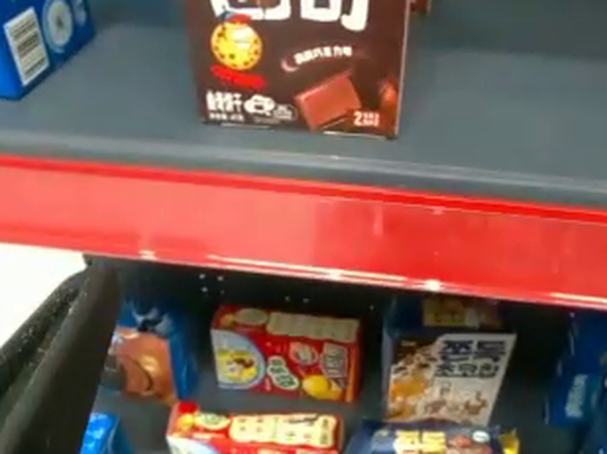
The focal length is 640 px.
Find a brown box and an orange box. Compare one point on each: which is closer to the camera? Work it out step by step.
Brown box: at (295, 18), depth ≈ 24.1 cm
Orange box: at (248, 451), depth ≈ 53.1 cm
Compare the depths: 24.1 < 53.1
Closer to the camera: brown box
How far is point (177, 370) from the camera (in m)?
0.622
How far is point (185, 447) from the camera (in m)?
0.536
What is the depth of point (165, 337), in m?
0.599
